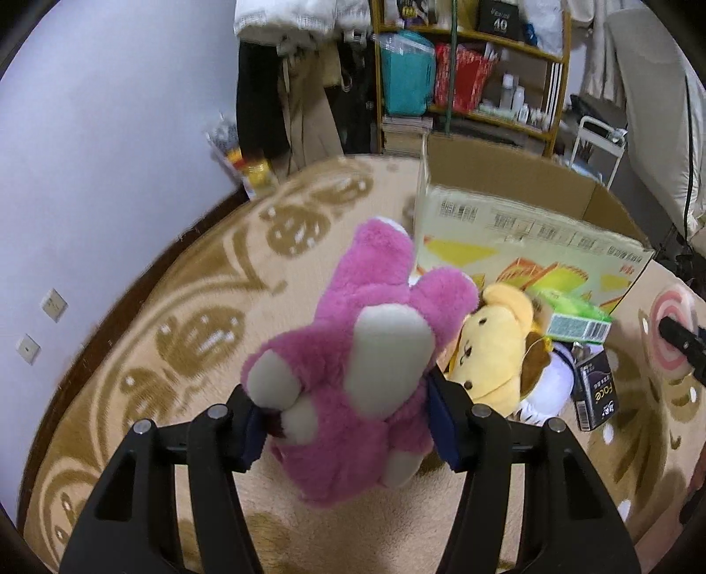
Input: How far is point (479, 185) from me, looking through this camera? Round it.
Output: approx. 28 cm
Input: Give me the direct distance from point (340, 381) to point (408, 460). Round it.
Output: approx. 4 cm
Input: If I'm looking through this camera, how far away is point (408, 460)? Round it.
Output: approx. 8 cm
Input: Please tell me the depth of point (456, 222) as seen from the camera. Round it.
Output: approx. 18 cm
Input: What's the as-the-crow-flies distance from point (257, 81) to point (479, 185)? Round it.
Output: approx. 85 cm
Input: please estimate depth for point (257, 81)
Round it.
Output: approx. 69 cm
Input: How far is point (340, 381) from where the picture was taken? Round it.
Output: approx. 9 cm
